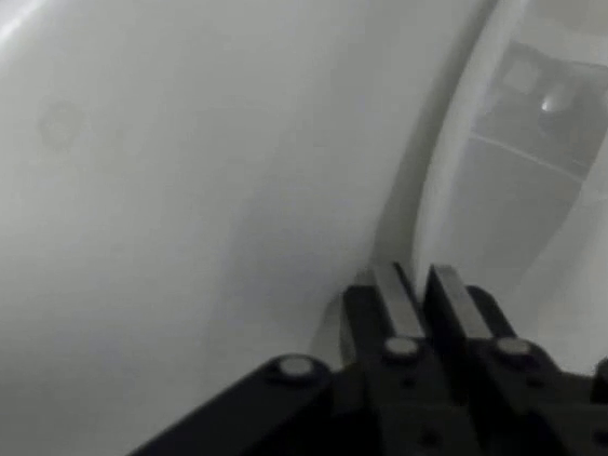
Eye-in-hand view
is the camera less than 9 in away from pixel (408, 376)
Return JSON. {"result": true}
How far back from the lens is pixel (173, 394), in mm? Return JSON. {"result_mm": 137}
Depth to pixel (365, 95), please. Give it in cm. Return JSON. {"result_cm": 14.6}
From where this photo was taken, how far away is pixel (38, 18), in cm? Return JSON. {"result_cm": 9.2}
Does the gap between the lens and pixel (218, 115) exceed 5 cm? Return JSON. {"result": true}
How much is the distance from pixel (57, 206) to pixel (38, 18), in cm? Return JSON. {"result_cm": 2.6}
